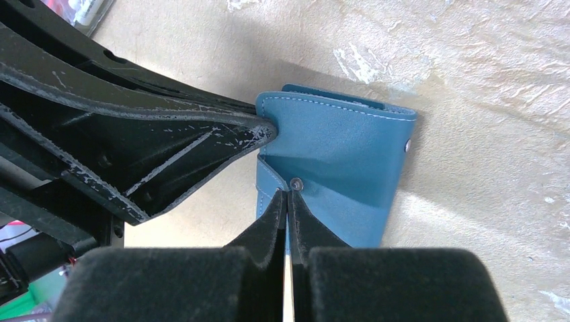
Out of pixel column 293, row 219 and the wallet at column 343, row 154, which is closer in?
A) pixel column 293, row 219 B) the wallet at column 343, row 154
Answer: A)
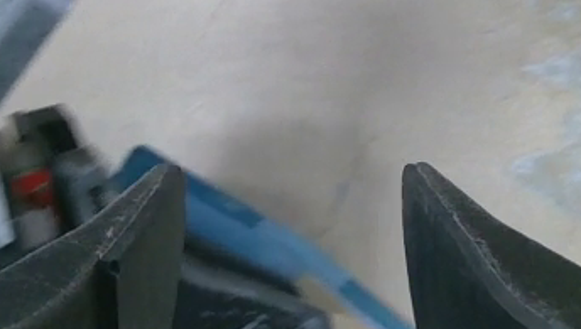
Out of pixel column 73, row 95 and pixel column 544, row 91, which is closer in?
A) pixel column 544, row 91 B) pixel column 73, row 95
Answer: A)
